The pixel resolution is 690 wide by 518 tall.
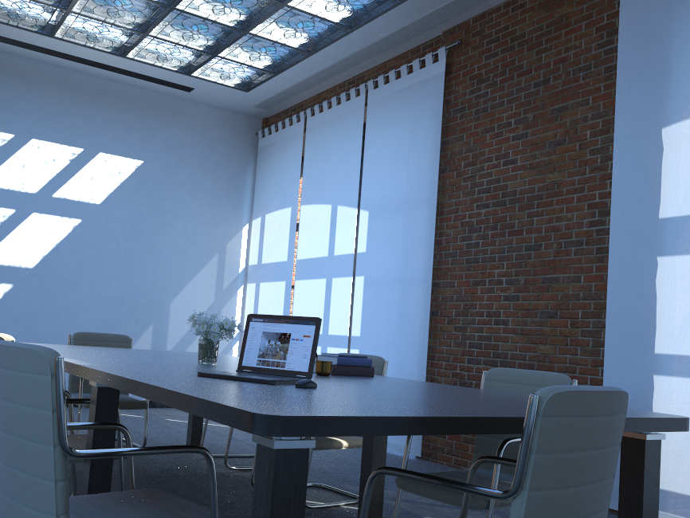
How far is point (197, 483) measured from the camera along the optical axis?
4.57 meters

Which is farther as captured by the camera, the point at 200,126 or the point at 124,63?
the point at 200,126

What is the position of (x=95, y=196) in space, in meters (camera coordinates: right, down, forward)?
(-3.02, -0.76, 8.53)

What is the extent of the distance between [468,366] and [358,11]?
3.36 meters

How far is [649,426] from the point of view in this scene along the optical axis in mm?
2444

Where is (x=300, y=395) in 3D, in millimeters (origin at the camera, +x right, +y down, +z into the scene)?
(-144, 444, 2277)

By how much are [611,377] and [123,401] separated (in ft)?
12.0

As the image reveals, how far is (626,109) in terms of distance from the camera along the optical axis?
4932 mm

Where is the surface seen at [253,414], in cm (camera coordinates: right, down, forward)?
(-22, 37, 166)

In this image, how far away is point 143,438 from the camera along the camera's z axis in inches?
246

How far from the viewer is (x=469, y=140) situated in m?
6.32

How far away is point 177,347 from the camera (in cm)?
899

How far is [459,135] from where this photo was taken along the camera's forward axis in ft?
21.1

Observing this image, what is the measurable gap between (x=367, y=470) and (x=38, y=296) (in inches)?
221

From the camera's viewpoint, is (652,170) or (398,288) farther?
(398,288)

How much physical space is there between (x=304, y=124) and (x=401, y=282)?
3.09m

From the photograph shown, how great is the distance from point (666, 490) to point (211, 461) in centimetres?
329

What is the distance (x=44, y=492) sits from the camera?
1900 millimetres

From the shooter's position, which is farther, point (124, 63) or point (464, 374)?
point (124, 63)

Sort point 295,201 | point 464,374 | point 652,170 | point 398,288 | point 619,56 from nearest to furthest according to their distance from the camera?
point 652,170 < point 619,56 < point 464,374 < point 398,288 < point 295,201

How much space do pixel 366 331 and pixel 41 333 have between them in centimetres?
387

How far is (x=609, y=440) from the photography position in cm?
200

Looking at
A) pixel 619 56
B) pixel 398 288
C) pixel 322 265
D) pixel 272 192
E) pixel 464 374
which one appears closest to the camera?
pixel 619 56
